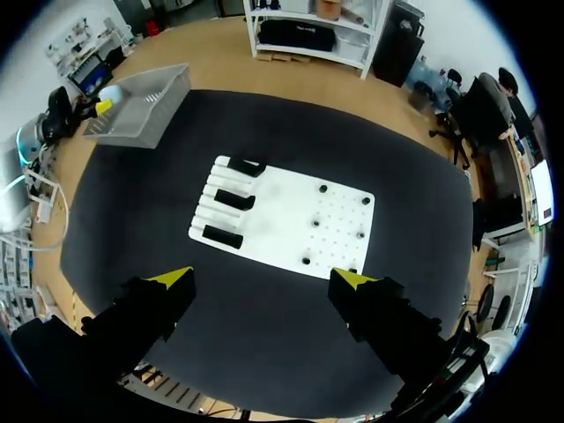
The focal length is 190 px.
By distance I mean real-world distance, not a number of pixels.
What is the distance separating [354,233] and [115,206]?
0.508 m

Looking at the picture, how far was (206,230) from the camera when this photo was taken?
0.893 feet

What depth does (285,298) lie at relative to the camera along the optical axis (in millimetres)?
269

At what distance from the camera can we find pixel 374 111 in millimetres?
1231

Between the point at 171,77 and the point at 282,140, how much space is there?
0.377 meters

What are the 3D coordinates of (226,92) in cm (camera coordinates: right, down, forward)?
(-10.9, -28.2, 39.2)

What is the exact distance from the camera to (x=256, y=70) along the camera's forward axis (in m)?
1.439

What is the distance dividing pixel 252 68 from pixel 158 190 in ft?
5.669

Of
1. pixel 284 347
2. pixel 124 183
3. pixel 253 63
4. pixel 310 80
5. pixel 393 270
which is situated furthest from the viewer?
pixel 253 63

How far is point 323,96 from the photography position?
4.244 feet

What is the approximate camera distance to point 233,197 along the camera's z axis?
0.288 meters

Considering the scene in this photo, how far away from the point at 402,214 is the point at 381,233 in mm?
65

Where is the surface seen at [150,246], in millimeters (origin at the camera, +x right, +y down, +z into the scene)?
(-231, 78, 301)

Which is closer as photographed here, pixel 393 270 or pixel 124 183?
pixel 393 270

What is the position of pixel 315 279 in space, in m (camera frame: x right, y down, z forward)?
(0.071, 0.117, 0.273)

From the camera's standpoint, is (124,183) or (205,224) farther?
(124,183)

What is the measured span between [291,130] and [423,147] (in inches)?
13.25

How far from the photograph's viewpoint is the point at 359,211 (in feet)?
0.961

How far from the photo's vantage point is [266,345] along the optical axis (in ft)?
0.814

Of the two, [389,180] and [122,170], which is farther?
[122,170]

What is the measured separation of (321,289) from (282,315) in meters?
0.075

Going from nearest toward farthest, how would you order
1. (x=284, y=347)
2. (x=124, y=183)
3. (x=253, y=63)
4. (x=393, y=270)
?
(x=284, y=347)
(x=393, y=270)
(x=124, y=183)
(x=253, y=63)

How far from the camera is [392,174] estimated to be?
0.311 metres
